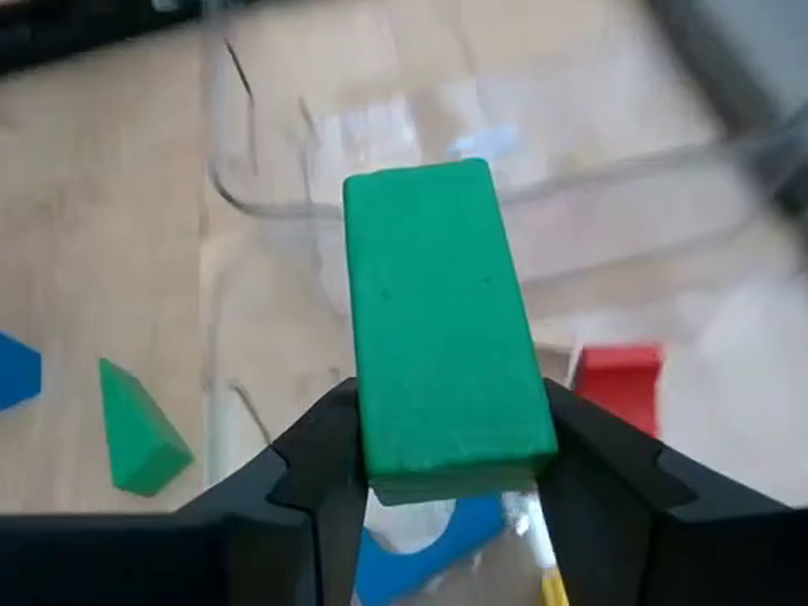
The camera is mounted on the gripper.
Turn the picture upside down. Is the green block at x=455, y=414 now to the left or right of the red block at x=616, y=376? right
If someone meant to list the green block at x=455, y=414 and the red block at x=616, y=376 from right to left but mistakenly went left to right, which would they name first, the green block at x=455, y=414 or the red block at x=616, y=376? the green block
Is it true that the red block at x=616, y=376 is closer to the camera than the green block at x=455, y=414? no
